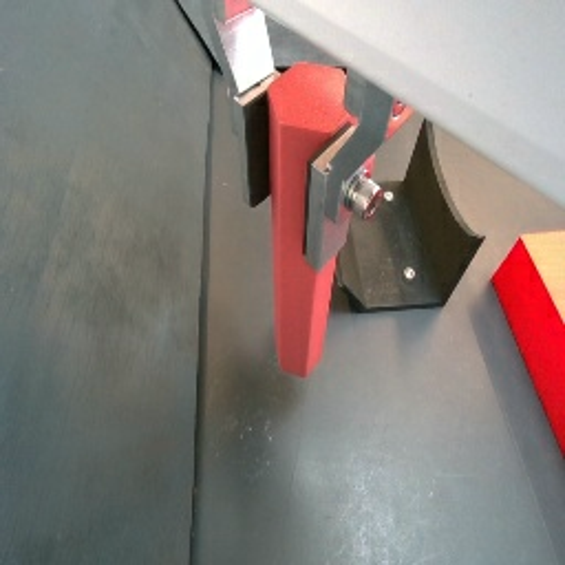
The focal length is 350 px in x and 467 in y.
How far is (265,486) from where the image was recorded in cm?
25.0

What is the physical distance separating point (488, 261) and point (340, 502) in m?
0.23

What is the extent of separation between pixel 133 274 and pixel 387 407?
0.704 feet

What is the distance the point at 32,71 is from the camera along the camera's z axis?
0.844 feet

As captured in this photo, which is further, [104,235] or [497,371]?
[497,371]

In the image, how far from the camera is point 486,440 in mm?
267

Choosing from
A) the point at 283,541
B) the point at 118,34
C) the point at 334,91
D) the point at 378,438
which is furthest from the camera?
the point at 118,34

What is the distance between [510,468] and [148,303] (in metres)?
0.29

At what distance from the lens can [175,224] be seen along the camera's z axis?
31.3cm

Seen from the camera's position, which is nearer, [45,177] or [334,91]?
[334,91]

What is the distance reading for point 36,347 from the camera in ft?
0.64

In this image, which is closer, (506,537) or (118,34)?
(506,537)

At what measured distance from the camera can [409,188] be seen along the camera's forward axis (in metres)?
0.36

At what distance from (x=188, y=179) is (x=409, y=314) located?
0.24 m

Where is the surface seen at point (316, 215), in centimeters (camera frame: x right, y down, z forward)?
(1.6, -1.9, 13.3)

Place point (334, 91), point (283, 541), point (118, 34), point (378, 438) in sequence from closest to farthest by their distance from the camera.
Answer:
point (334, 91) → point (283, 541) → point (378, 438) → point (118, 34)

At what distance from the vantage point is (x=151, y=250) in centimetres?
28.2

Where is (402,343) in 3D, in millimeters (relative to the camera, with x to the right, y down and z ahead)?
(111, 40, 302)

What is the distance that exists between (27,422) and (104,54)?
0.26 meters

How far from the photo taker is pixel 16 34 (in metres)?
0.26

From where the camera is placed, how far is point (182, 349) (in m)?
0.27

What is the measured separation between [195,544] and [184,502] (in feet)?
0.08

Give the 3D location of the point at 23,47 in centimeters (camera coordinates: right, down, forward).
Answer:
(-19.2, -13.4, 25.9)
